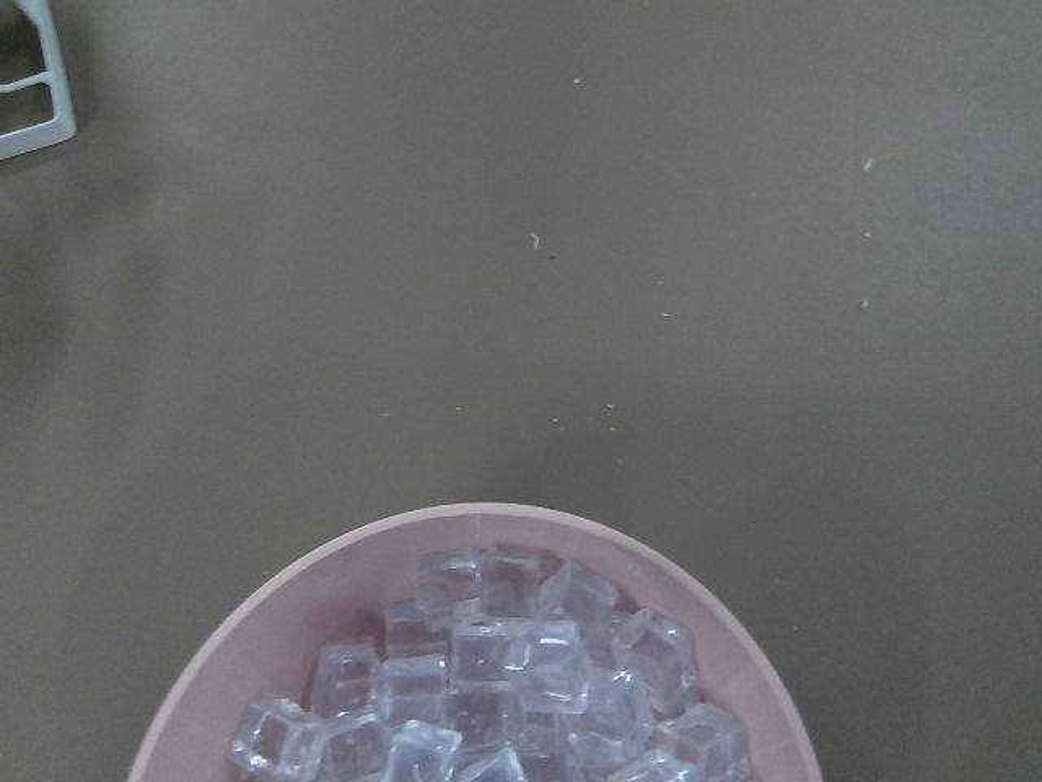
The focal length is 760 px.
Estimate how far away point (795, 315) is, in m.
0.35
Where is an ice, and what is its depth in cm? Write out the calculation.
Location: (277, 745)
Opposite edges: (240, 725), (320, 757)
Apparent size = √((320 − 240)² + (757 − 725)²) = 86 px
Physical size ≈ 2.9 cm
Depth = focal length × physical size / apparent size = 760 × 2.9 / 86 = 25.6 cm
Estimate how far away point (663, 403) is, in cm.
33.7
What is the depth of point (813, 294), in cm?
35.0
